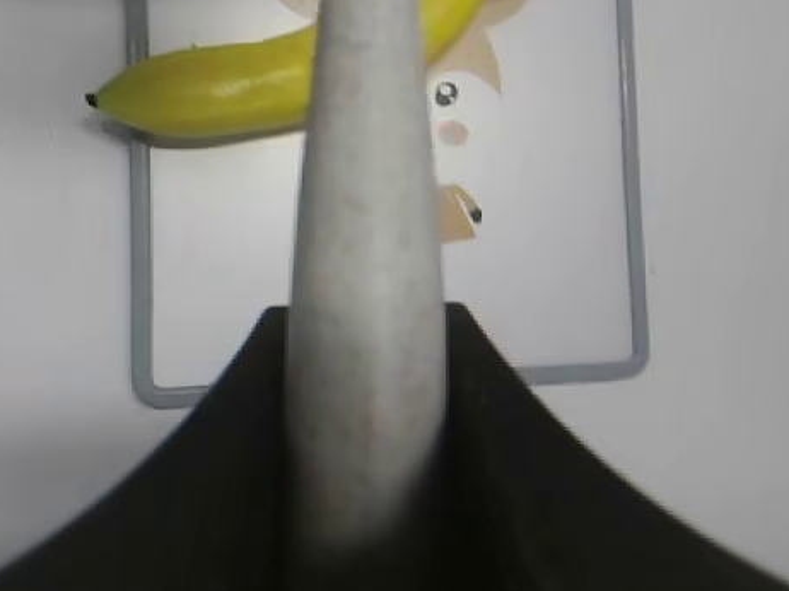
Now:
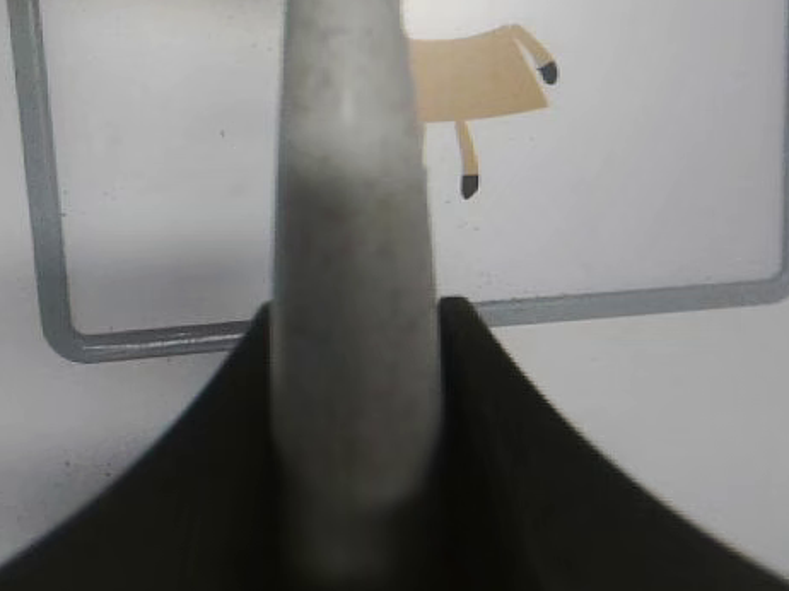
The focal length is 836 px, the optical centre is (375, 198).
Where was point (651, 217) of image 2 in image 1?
[544, 314]
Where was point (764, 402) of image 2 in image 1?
[625, 449]
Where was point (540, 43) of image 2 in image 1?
[471, 197]
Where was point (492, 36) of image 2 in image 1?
[440, 191]
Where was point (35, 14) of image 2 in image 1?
[146, 165]
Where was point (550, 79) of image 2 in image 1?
[477, 220]
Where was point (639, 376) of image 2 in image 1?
hidden
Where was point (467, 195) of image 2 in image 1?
hidden
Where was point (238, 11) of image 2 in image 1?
[277, 168]
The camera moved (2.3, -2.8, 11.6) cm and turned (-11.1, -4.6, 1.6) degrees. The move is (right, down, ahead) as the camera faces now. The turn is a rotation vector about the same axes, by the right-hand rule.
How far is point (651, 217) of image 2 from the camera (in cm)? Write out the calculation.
Match in image 1: (544, 314)
Lens distortion: small
With the camera's turn undone = (544, 314) rotated by (11.1, 4.6, -1.6) degrees = (615, 146)
Parallax in y = 146 - 217 = -71 px
Pixels from centre = 146 - 198 = -52 px
Depth = (focal length * move down - pixels from centre * move ahead) / parallax = (836 * (-2.8) - (-52) * 11.6) / (-71) = (-2340.8 - (-603.2)) / (-71) = -1737.6 / (-71) = 24.5 cm
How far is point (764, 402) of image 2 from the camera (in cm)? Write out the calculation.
Match in image 1: (625, 449)
Lens distortion: small
With the camera's turn undone = (625, 449) rotated by (11.1, 4.6, -1.6) degrees = (694, 277)
Parallax in y = 277 - 402 = -125 px
Pixels from centre = 277 - 198 = 79 px
Depth = (focal length * move down - pixels from centre * move ahead) / parallax = (836 * (-2.8) - 79 * 11.6) / (-125) = (-2340.8 - 916.4) / (-125) = -3257.2 / (-125) = 26.1 cm
